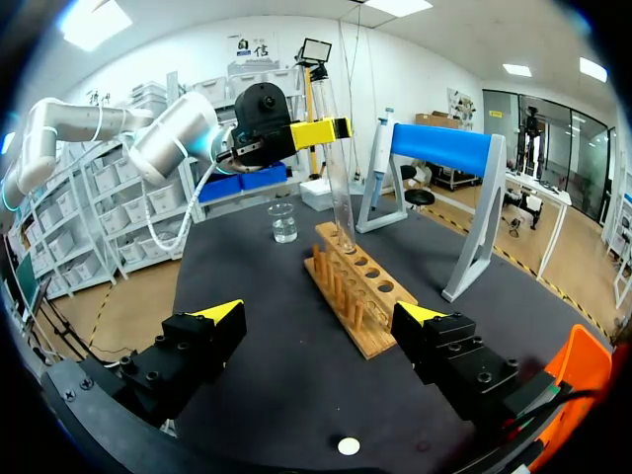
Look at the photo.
(1) Is the camera closer to the tube at (338, 193) than to the spot at (337, 83)? Return a boolean.
Solution: true
(2) Need to know the nearer one: the spot at (446, 232) or the spot at (423, 303).
Solution: spot at (423, 303)
(3) What's the z-distance of the spot at (311, 344) from the camera in inches? A rough figure will do. Just the number.
Solution: 11
